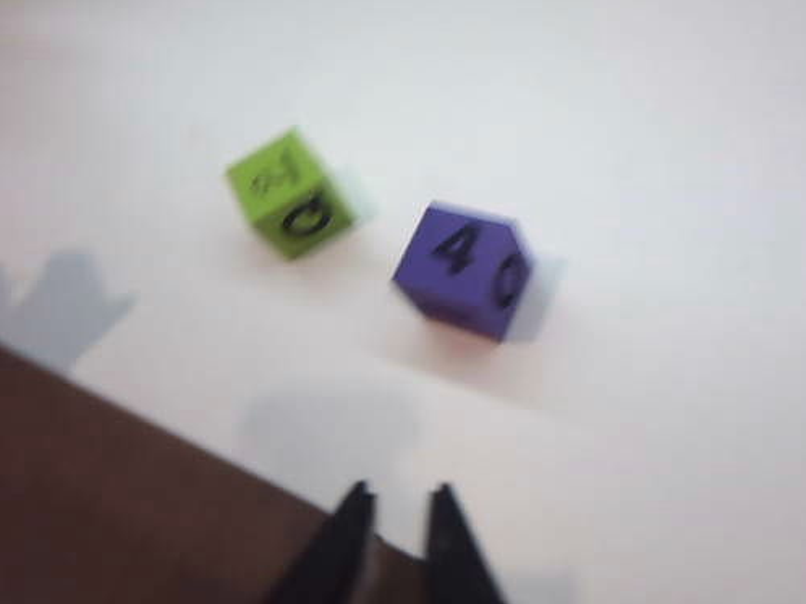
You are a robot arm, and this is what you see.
Q1. Is the green block at pixel <287, 195> at a distance of less than 60 cm from the tips of the gripper fingers?
A1. Yes

Q2. Along the approach axis, how far is the purple block at pixel <462, 269> ahead of the jaws? Tell me briefly.
A2. Approximately 23.5 cm.

